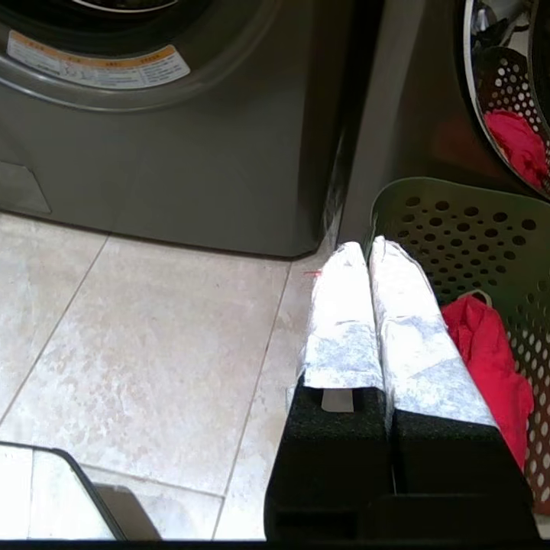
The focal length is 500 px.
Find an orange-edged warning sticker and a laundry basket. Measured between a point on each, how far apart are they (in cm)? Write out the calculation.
Orange-edged warning sticker: pixel (115, 73), depth ≈ 64.3 cm
Laundry basket: pixel (496, 243), depth ≈ 68.3 cm
Difference in the image plane ≈ 55.7 cm
Depth difference = 68.3 - 64.3 = 4.0 cm
Straight-line distance = √(difference in the image plane² + depth difference²) = √(55.7² + 4.0²) = 55.8 cm
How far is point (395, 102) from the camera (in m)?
0.58
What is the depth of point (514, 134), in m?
0.56
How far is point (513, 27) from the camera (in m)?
0.47
